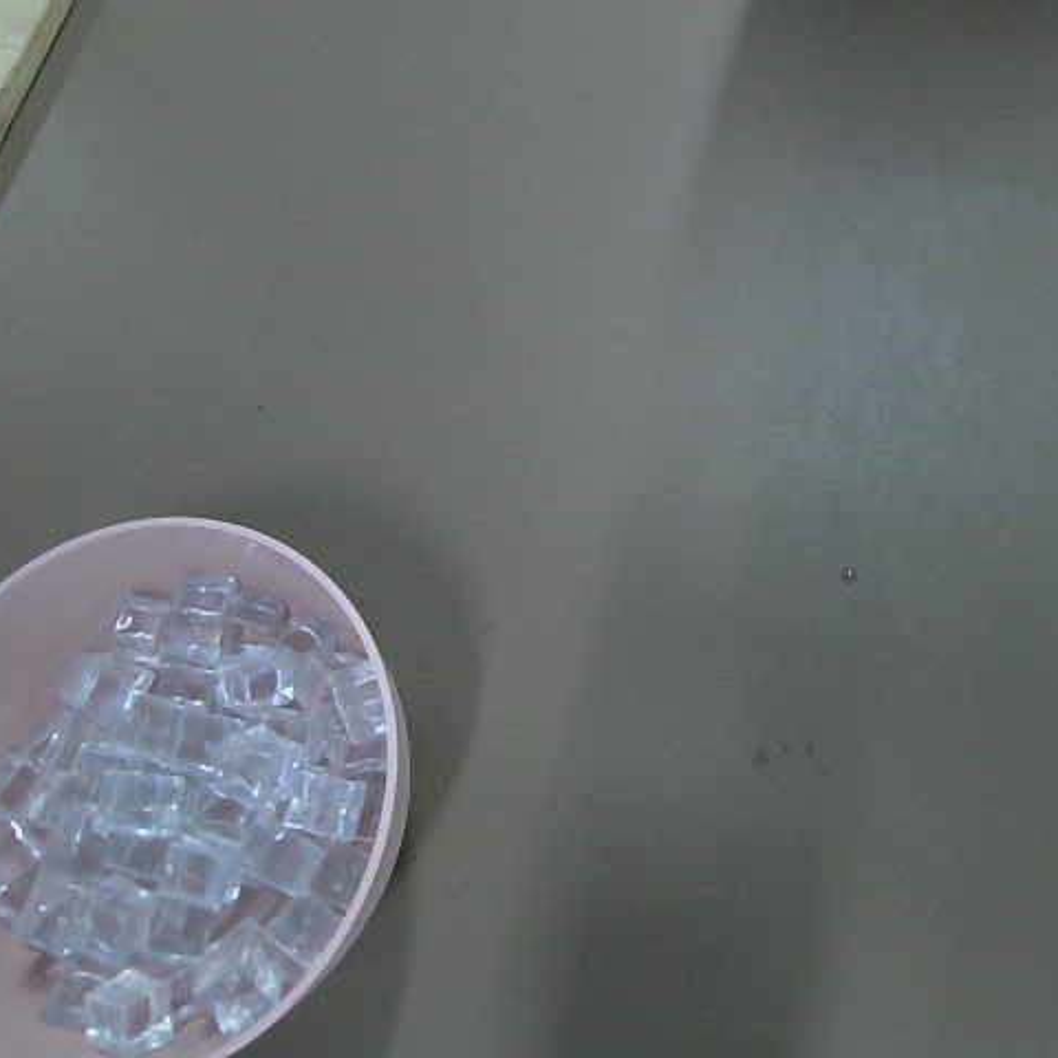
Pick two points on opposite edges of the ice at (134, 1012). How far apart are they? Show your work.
True span ≈ 2.8 cm
Opposite edges: (87, 1017), (168, 1009)
Apparent span = √((168 − 87)² + (1017 − 1009)²) = 81 px
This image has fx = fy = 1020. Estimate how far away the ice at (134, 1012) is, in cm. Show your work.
Depth = focal length × true span ÷ apparent span = 1020 × 2.8 ÷ 81 = 35.3 cm
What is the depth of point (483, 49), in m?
0.580
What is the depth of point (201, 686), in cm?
41.2
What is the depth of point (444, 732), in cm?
45.0
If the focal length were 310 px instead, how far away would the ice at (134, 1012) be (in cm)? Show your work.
Depth = focal length × true span ÷ apparent span = 310 × 2.8 ÷ 81 = 10.7 cm
